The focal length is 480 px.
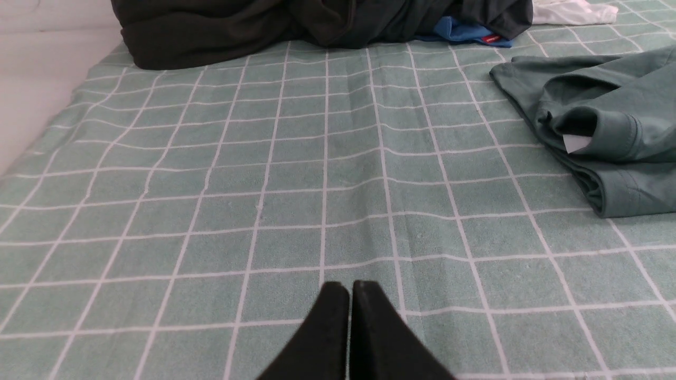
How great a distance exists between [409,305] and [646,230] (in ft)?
0.537

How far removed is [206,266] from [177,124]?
20.2 cm

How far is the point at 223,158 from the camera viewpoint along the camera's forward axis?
1.348 feet

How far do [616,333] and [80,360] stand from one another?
0.949 feet

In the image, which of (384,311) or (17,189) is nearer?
(384,311)

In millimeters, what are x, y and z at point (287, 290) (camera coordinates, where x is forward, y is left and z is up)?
(292, 33, -58)

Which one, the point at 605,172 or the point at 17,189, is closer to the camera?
the point at 605,172

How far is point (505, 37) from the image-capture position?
558 millimetres

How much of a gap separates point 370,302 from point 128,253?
27.3cm

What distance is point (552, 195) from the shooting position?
33.8 cm

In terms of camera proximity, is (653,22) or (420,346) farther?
(653,22)

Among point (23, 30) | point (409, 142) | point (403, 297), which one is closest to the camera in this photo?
point (403, 297)

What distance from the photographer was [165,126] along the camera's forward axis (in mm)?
463

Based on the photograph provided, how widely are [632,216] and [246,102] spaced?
13.96 inches

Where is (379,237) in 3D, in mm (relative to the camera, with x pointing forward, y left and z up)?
(316, -26, -28)

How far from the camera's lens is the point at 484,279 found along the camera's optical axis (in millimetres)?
285

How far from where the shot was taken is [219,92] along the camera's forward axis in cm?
51.1

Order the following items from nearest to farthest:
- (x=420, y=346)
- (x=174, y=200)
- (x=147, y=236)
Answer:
1. (x=420, y=346)
2. (x=147, y=236)
3. (x=174, y=200)

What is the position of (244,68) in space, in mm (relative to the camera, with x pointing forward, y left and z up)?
(555, 112, 148)

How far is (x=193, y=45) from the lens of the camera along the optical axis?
1.822 feet

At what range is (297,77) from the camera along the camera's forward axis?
52.3cm

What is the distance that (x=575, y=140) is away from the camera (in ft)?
1.114

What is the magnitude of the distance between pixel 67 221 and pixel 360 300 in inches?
13.15
